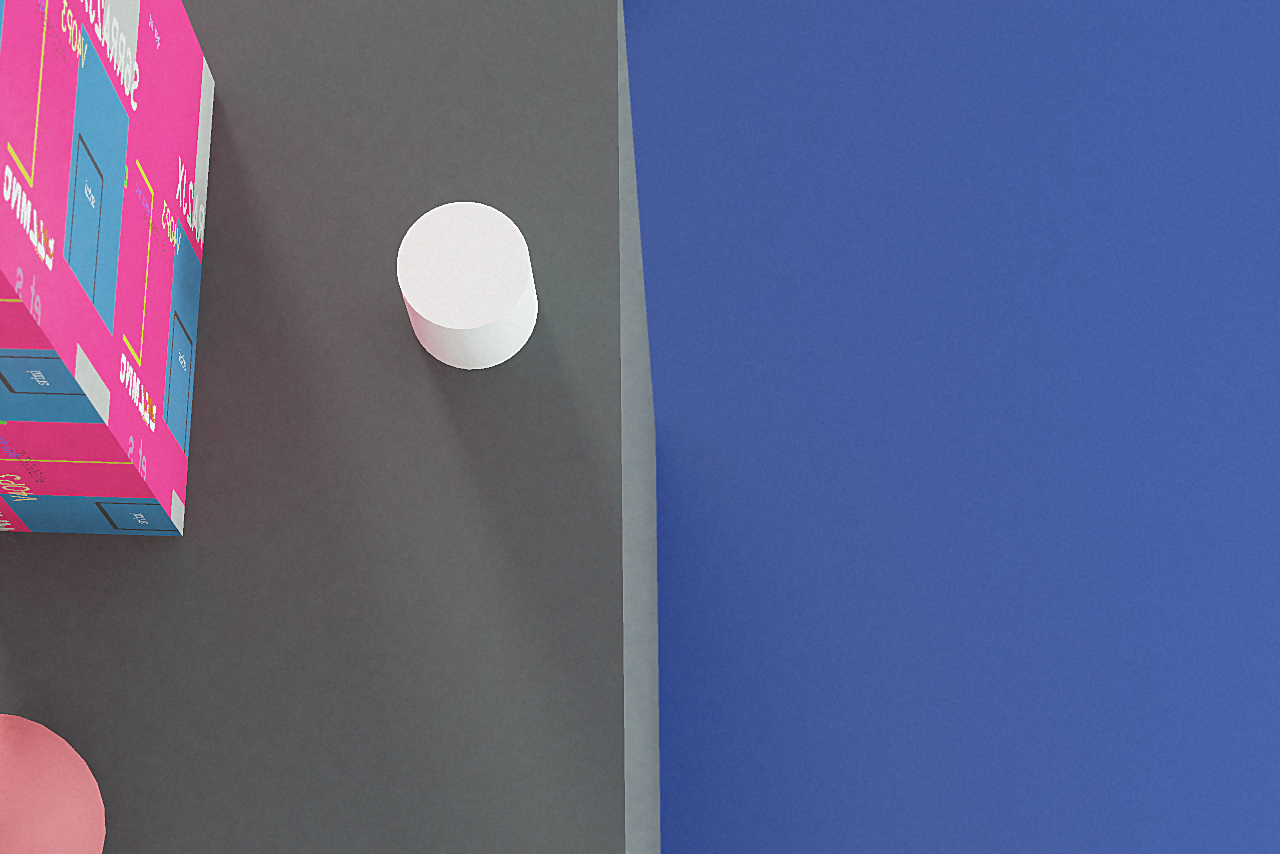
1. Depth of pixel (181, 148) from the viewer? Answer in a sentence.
The camera is 62.1 cm from pixel (181, 148).
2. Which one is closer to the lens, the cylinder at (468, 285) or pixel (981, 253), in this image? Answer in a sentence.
That would be the cylinder at (468, 285).
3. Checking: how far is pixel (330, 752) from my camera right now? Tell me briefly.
About 62.5 cm.
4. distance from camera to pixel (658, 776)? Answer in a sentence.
It's 99.6 cm away.
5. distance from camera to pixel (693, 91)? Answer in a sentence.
That's 106.8 cm.
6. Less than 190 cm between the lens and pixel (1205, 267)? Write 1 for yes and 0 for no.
1
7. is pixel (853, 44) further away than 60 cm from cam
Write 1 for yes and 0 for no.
1
